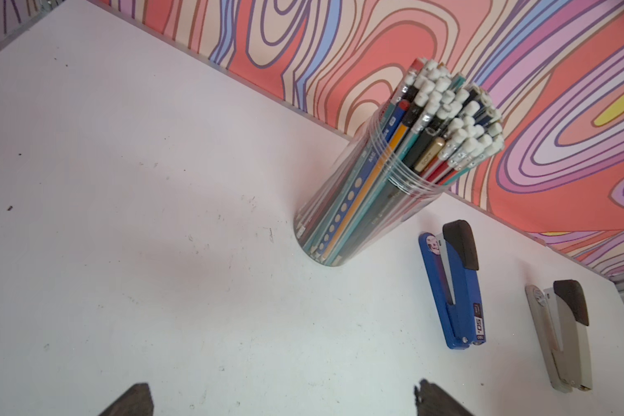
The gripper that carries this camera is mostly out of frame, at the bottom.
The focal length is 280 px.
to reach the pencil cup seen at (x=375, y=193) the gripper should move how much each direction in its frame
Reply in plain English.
7.5cm right, 2.1cm up and 15.4cm forward, relative to the hand.

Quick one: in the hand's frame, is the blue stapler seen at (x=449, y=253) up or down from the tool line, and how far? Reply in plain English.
The TCP, moving up or down in the end effector's frame to center on the blue stapler seen at (x=449, y=253), needs to go 8.4cm down.

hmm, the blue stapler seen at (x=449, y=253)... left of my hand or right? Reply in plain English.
Pretty sure it's right.

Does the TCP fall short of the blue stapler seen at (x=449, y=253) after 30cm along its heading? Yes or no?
no

